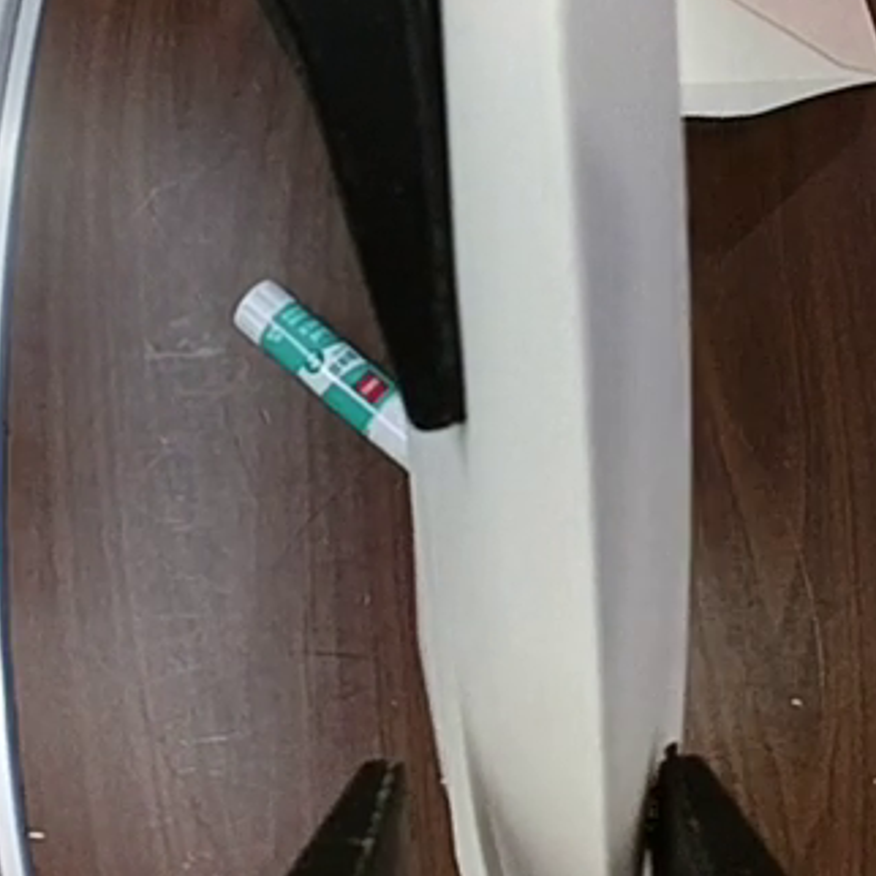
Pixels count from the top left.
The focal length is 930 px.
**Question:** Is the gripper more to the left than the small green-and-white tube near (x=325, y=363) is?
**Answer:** no

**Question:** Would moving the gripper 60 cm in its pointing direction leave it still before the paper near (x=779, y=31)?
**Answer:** no

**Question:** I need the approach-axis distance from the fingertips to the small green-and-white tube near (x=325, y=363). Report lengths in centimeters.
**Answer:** approximately 19.8 cm

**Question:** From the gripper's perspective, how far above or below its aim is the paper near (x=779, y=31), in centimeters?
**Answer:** up by 4.9 cm

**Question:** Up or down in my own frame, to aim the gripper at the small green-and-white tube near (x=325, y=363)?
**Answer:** down

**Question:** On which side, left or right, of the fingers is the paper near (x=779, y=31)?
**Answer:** right

